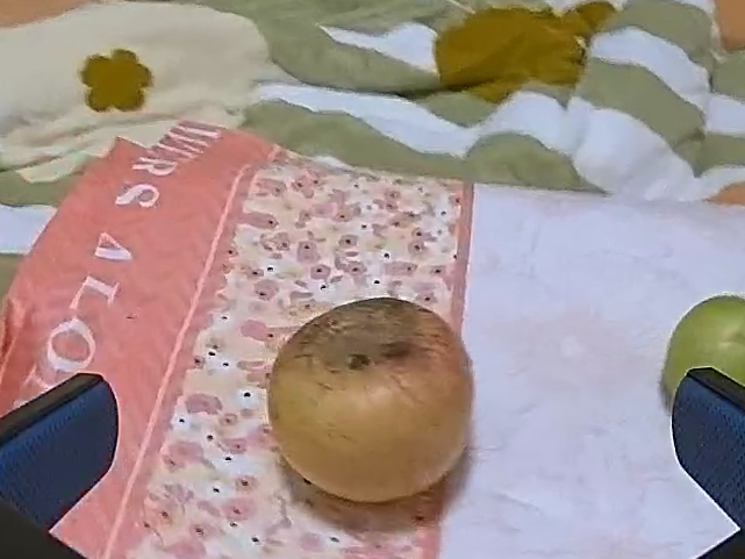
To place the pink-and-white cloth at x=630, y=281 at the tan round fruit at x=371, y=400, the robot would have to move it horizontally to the left in the image.
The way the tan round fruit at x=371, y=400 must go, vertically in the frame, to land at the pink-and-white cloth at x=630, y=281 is up.
